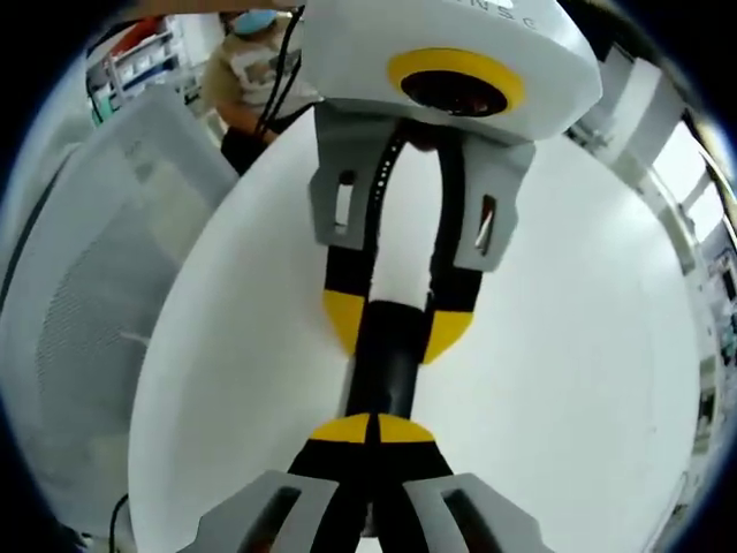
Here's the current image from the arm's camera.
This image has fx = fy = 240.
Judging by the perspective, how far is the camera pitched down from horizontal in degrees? 62
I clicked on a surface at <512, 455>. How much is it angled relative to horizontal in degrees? 0
